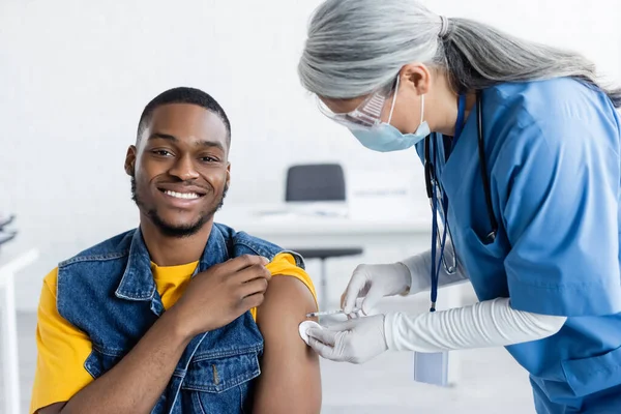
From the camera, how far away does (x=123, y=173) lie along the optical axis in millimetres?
3781

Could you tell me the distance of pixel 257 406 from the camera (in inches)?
46.1

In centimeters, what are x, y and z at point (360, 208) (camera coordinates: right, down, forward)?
(20, 1, 263)

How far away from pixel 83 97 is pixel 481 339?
320cm

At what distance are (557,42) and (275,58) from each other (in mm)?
1601

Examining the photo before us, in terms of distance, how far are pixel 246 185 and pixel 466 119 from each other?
9.00 feet

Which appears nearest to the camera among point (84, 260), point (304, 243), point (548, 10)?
point (84, 260)

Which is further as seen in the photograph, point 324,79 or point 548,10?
point 548,10

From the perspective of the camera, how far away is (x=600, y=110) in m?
1.04

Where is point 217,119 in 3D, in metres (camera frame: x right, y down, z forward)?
(-0.18, -0.17, 1.30)

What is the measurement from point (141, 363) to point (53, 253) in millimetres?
2984

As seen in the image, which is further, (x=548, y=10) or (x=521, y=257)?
(x=548, y=10)

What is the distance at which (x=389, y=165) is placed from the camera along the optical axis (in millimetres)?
3807

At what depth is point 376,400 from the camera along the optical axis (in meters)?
2.63

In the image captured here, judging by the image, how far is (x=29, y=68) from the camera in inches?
146

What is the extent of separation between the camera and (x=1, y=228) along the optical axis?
1.88 metres

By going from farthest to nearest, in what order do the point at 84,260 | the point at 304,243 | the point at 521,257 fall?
the point at 304,243 → the point at 84,260 → the point at 521,257

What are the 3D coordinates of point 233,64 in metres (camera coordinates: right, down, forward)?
(-0.44, -0.82, 3.74)

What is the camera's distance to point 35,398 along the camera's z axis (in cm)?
118

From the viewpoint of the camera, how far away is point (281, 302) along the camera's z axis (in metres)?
1.22

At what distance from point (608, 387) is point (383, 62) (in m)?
0.68

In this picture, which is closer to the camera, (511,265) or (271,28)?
(511,265)

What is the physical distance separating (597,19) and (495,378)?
7.18ft
